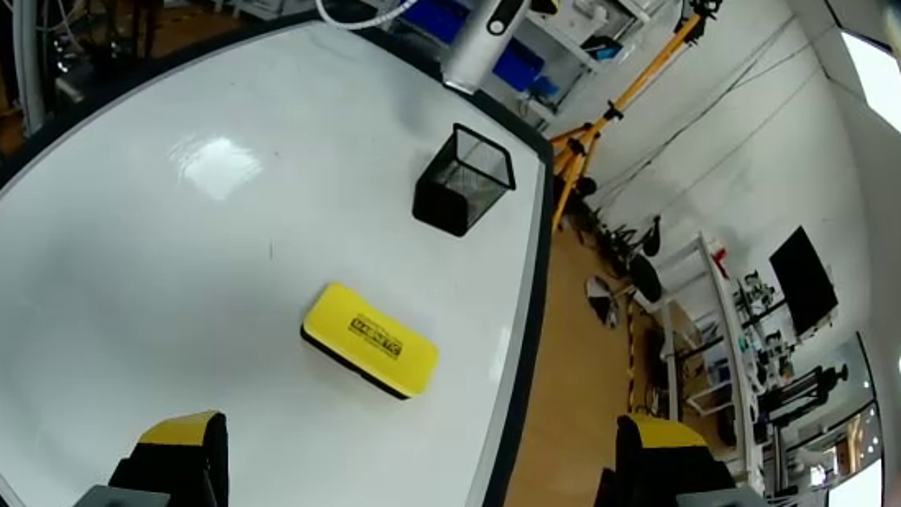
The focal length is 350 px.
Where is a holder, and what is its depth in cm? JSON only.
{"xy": [465, 182], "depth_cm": 35.3}
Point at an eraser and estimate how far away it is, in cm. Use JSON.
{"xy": [366, 338], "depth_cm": 26.6}
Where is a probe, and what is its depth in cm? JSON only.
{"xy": [499, 17], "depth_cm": 26.5}
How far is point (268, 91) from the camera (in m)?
0.396
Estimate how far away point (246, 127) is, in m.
0.347
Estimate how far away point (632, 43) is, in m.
1.241
